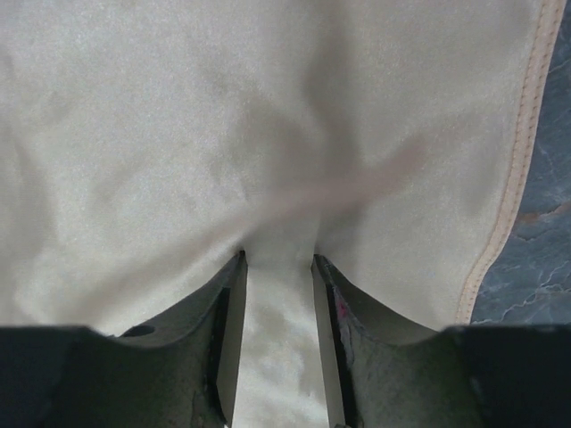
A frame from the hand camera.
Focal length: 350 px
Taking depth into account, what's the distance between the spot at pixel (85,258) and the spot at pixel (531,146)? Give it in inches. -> approximately 7.6 inches
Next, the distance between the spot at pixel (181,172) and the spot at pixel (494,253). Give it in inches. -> approximately 5.3 inches
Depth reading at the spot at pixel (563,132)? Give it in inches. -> approximately 5.0 inches
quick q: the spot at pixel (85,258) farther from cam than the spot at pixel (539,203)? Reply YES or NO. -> YES
